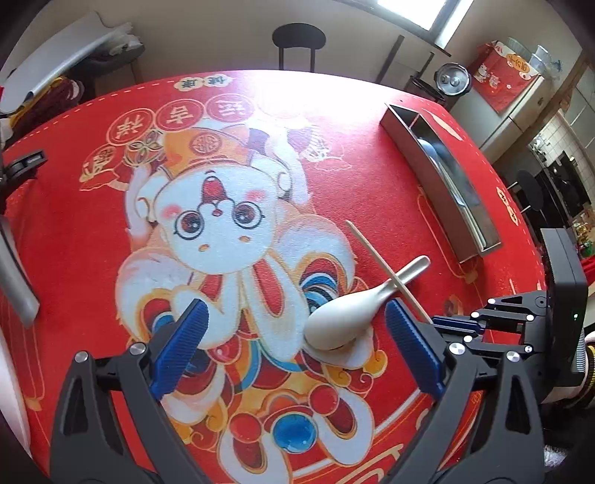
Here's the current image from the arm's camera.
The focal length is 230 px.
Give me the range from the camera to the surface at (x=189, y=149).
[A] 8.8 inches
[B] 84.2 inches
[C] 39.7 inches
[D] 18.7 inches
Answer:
A
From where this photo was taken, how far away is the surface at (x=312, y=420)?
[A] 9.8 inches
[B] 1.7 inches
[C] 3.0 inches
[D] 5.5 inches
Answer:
D
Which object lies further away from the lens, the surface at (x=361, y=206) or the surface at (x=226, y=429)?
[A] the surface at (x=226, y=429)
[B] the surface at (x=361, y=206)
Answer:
B
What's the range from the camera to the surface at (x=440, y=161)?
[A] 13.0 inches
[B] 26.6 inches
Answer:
A
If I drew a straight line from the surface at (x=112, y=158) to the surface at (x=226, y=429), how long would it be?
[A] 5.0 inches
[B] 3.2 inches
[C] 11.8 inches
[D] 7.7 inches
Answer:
C
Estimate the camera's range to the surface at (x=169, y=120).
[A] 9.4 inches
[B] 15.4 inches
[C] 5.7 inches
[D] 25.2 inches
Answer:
A
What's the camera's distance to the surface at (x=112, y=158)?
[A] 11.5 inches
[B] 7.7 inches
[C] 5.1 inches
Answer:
B
